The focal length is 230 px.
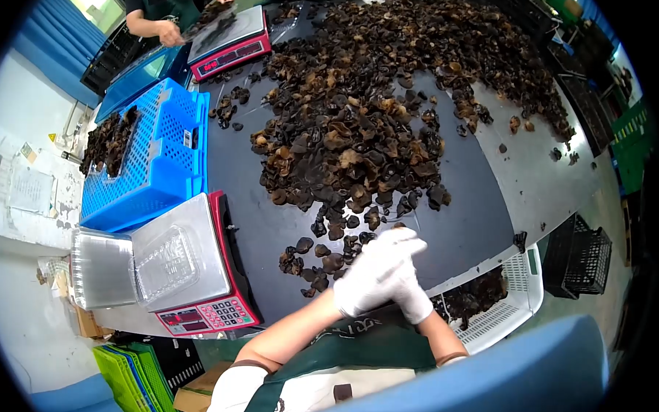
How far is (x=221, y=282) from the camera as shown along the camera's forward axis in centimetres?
38.0

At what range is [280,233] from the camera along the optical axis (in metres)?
0.489

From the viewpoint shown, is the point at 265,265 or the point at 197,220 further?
the point at 265,265

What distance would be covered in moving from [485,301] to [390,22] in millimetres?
1205

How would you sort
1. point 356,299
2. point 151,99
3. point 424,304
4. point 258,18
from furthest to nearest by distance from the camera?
1. point 258,18
2. point 151,99
3. point 424,304
4. point 356,299

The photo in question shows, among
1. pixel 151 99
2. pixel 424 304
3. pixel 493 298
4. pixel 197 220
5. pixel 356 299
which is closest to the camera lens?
pixel 356 299

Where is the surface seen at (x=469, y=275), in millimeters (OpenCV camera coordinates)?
(329, 161, 432)

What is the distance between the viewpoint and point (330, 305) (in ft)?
0.970

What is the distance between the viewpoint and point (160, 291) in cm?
38.1

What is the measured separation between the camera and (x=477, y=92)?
1.737 feet

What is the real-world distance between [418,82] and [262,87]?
459 mm

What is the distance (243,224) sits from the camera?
51.0 centimetres

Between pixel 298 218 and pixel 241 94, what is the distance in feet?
1.366

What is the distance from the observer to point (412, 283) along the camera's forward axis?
1.187ft

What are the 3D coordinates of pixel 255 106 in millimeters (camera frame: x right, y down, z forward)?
(-211, -289, 578)

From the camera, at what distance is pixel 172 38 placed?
443mm

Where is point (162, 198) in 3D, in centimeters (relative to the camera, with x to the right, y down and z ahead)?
(-42.6, -1.9, 45.9)

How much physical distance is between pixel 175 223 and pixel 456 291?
43.47 inches

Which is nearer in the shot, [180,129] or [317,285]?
[317,285]

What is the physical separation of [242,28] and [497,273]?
1479 millimetres

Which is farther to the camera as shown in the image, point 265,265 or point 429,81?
point 429,81

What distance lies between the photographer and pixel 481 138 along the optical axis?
1.596ft

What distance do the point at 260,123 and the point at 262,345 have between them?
1.751 feet
